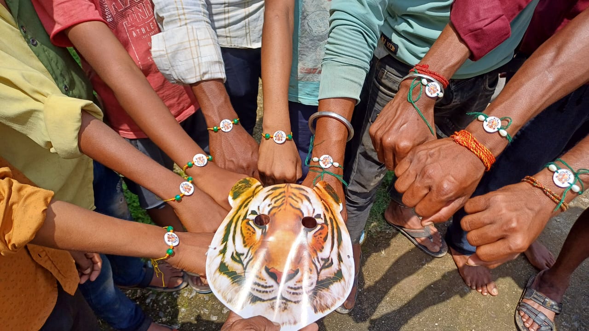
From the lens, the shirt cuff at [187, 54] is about 0.629 meters away.
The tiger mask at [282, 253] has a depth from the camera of 0.516 meters.
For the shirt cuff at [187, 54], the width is 0.126 meters.
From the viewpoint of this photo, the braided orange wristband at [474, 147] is 0.538 meters away.
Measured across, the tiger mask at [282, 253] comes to 0.217 meters.
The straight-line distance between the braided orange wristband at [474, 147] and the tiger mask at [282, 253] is 0.310 meters.
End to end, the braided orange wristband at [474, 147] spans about 0.070 meters.
